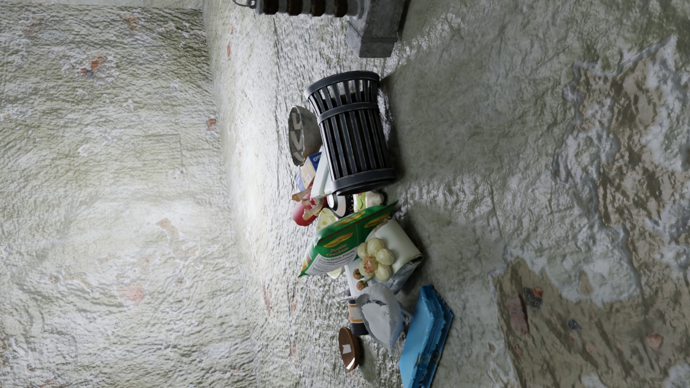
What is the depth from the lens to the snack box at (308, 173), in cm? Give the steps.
Edges: (313, 154), (300, 190)
Physical size across the line of sight ≈ 11.3 cm
Size in the image = √((313 - 300)² + (190 - 154)²) = 38 px
Focal length ≈ 490 px
Distance = focal length × physical size / size in the image = 490 × 11.3 / 38 = 145.7 cm
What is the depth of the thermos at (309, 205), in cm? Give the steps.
Edges: (308, 188), (308, 225)
Physical size across the line of sight ≈ 10.8 cm
Size in the image = 225 - 188 = 37 px
Distance = focal length × physical size / size in the image = 490 × 10.8 / 37 = 143.0 cm
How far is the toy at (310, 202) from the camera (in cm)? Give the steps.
Edges: (302, 213), (325, 200)
Physical size across the line of sight ≈ 7.1 cm
Size in the image = √((325 - 302)² + (213 - 200)²) = 26 px
Distance = focal length × physical size / size in the image = 490 × 7.1 / 26 = 133.8 cm
